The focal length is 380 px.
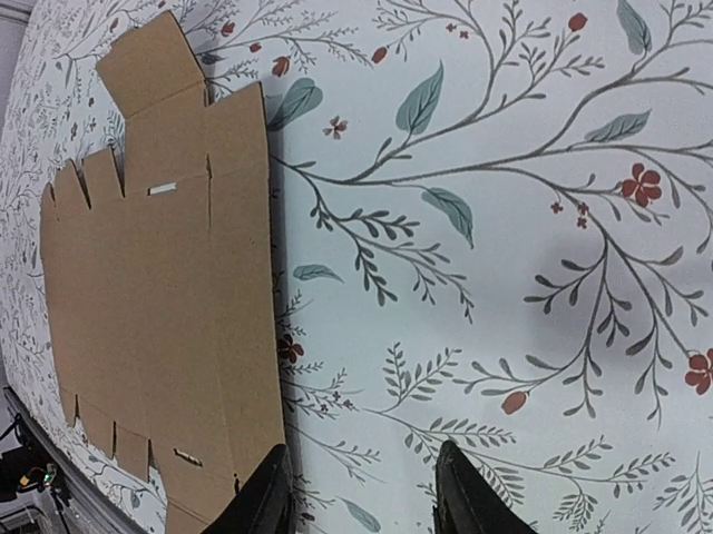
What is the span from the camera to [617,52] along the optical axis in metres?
0.106

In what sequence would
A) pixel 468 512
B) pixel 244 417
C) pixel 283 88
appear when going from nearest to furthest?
pixel 468 512, pixel 283 88, pixel 244 417

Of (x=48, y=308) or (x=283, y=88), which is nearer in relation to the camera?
(x=283, y=88)

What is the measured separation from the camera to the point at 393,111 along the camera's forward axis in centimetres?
14.6

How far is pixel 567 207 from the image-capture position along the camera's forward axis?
12.0 centimetres

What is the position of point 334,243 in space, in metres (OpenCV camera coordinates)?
(-0.010, -0.009, 0.160)

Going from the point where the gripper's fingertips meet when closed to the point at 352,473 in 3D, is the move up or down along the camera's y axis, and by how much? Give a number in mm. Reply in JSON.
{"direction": "down", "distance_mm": 47}

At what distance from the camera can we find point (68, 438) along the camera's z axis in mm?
327

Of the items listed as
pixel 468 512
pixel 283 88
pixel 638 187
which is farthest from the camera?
pixel 283 88

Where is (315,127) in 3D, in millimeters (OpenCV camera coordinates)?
(-19, -61, 161)

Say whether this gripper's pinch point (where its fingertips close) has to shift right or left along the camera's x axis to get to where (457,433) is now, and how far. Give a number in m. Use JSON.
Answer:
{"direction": "right", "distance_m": 0.039}

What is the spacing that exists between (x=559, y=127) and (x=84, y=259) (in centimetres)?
33.8

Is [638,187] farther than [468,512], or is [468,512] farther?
[638,187]

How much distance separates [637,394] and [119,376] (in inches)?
12.64

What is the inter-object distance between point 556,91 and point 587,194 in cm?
4.0

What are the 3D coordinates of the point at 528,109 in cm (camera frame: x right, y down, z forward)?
(6.3, -5.8, 12.3)

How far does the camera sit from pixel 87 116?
0.259 m

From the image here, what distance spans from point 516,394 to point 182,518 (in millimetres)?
265

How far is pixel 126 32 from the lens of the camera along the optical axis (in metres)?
0.167

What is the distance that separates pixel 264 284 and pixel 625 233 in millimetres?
153

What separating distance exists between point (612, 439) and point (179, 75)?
279mm

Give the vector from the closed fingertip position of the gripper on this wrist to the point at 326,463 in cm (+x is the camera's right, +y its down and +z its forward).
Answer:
(-1.7, 4.5, 7.6)

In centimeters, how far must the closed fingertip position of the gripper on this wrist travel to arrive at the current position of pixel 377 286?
7.5

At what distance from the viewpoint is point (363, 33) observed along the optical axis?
149 mm

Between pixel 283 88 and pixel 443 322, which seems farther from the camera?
pixel 283 88

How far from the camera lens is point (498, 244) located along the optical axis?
0.132m

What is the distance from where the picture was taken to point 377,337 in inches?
6.08
